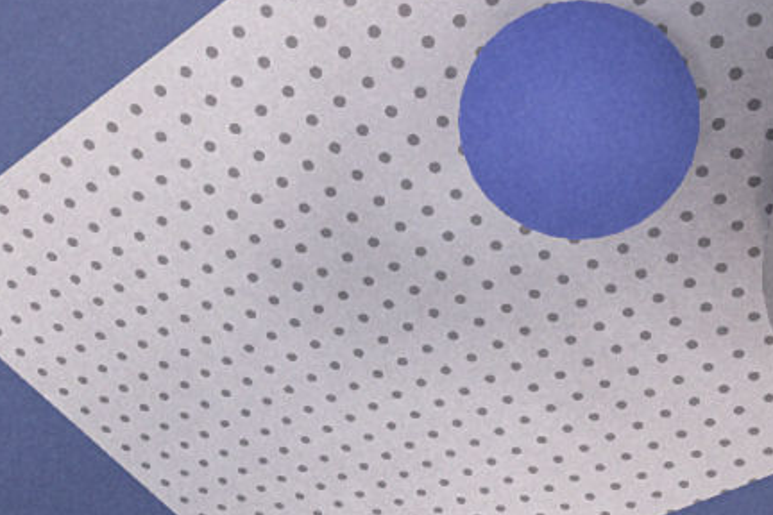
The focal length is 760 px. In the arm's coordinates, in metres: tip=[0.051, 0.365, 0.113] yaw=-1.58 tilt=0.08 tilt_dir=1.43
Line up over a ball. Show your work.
Ball: pixel (578, 120)
Spot straight below the gripper: (483, 24)
Offset right in the image ≈ 0.023 m
Offset up in the image ≈ -0.005 m
Image right, in the arm's axes = (cos(yaw), sin(yaw)) = (cos(-1.58), sin(-1.58)) = (-0.009, -1.000)
Image up, in the arm's axes = (-sin(yaw), cos(yaw)) = (1.000, -0.009)
Move = offset right * image right + offset up * image up = 0.023 * (-0.009, -1.000) + (-0.005) * (1.000, -0.009) = (-0.005, -0.023) m
Target = tip + move = (0.051, 0.365) + (-0.005, -0.023) = (0.046, 0.342) m
Distance to move = sqrt((-0.005)^2 + (-0.023)^2) = 0.024 m
Lined up already (within 0.02 m)? 0.024 >= 0.02, so no
